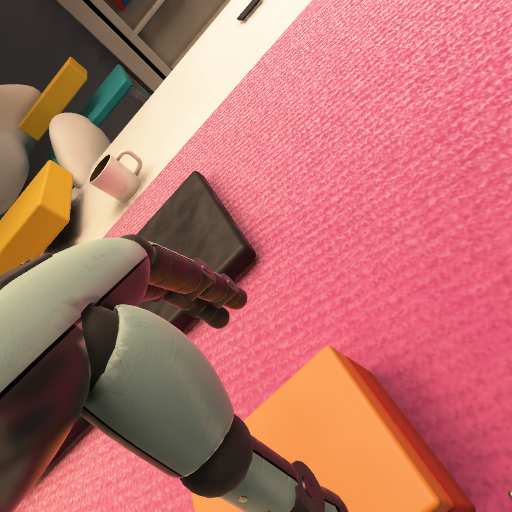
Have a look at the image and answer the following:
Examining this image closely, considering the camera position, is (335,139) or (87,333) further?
(335,139)

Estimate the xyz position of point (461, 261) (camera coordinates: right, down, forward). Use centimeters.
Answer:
(15.3, 0.4, 27.2)

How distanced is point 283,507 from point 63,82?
6.102 feet

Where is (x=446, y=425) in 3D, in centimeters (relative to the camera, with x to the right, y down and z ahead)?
(11.9, 10.6, 22.8)

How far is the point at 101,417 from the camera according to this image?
7.1 cm

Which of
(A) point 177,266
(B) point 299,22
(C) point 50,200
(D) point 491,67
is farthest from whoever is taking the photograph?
(C) point 50,200

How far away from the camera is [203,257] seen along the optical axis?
44.6 centimetres

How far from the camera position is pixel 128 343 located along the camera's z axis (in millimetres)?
72

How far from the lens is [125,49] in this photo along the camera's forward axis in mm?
2446

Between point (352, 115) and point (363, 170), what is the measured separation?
9.9 cm

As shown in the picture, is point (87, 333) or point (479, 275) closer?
point (87, 333)

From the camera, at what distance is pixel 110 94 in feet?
5.122

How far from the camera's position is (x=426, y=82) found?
1.276ft

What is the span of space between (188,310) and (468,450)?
185 mm

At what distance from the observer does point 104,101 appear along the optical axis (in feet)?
5.161

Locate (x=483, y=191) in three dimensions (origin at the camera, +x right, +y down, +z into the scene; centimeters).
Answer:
(17.9, -5.1, 28.8)

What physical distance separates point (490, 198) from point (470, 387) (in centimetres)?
14.5

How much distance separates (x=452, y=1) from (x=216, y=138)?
39.8 centimetres

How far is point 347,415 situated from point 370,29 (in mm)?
522

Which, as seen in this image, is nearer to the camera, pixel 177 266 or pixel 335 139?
pixel 177 266

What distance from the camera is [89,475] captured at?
1.414ft

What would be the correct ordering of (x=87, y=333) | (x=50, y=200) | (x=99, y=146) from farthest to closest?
(x=99, y=146) > (x=50, y=200) > (x=87, y=333)

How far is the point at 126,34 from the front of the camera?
240.4 cm
